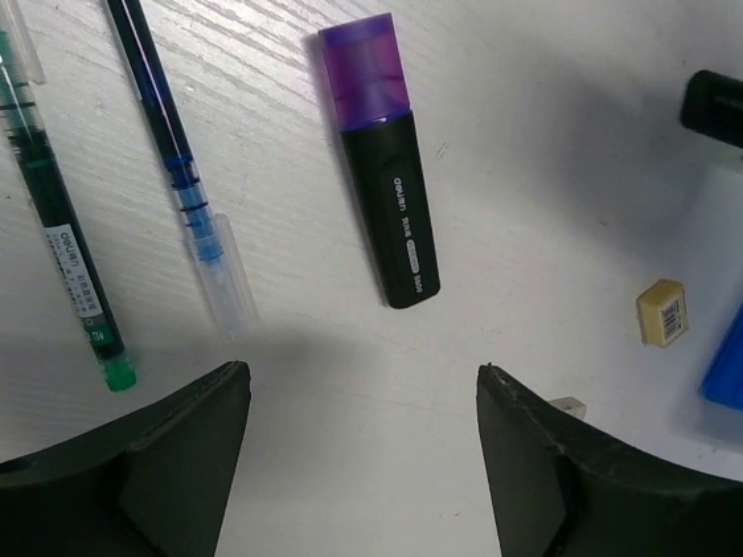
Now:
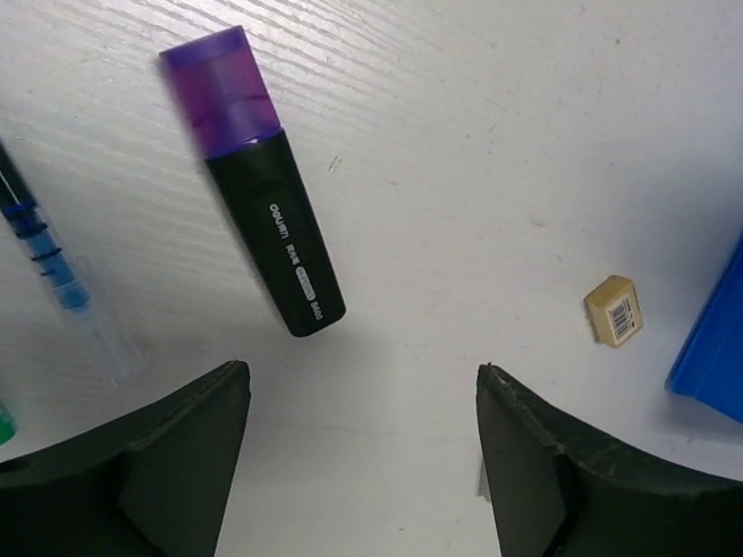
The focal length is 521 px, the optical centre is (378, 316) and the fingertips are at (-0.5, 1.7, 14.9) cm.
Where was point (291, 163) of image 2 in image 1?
[414, 142]
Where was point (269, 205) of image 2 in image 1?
[393, 178]
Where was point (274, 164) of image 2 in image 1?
[402, 141]
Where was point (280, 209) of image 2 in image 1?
[402, 183]
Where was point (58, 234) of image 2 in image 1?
[205, 191]
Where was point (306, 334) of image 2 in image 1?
[403, 306]
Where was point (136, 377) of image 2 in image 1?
[251, 335]
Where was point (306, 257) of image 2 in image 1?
[416, 231]
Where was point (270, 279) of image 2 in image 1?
[380, 251]
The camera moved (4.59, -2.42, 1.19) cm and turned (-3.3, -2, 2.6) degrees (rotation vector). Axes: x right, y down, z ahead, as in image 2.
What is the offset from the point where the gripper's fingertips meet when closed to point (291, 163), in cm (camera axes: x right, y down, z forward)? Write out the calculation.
In image 1: (414, 142)
Lens distortion: small
With the camera's turn undone = (414, 142) rotated by (3.3, 2, -2.6) degrees = (424, 105)
Shift in x = 424 - 291 = 133 px
Pixels from centre = 424 - 378 = 46 px
Depth = (focal length * move right - pixels from centre * move ahead) / shift = (521 * 4.59 - 46 * 1.19) / 133 = (2391.39 - 54.74) / 133 = 2336.65 / 133 = 17.6 cm
Right of the camera = (x - centre x) * depth / focal length = (291 - 378) * 17.6 / 521 = -2.9 cm
Down from the camera = (y - centre y) * depth / focal length = (163 - 316) * 17.6 / 521 = -5.2 cm
From the fingertips = (right, down, depth) - fingertips = (-2.9, -5.2, 17.6) - (-0.5, 1.7, 14.9) = (-2.4, -6.9, 2.7) cm
Between the fingers? no
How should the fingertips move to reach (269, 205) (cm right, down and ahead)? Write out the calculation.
In image 1: (393, 178)
Lens distortion: small
With the camera's turn undone = (393, 178) rotated by (3.3, 2, -2.6) degrees = (405, 144)
Shift in x = 405 - 269 = 136 px
Pixels from centre = 405 - 378 = 27 px
Depth = (focal length * move right - pixels from centre * move ahead) / shift = (521 * 4.59 - 27 * 1.19) / 136 = (2391.39 - 32.13) / 136 = 2359.26 / 136 = 17.3 cm
Right of the camera = (x - centre x) * depth / focal length = (269 - 378) * 17.3 / 521 = -3.6 cm
Down from the camera = (y - centre y) * depth / focal length = (205 - 316) * 17.3 / 521 = -3.7 cm
From the fingertips = (right, down, depth) - fingertips = (-3.6, -3.7, 17.3) - (-0.5, 1.7, 14.9) = (-3.1, -5.4, 2.4) cm
Between the fingers? no
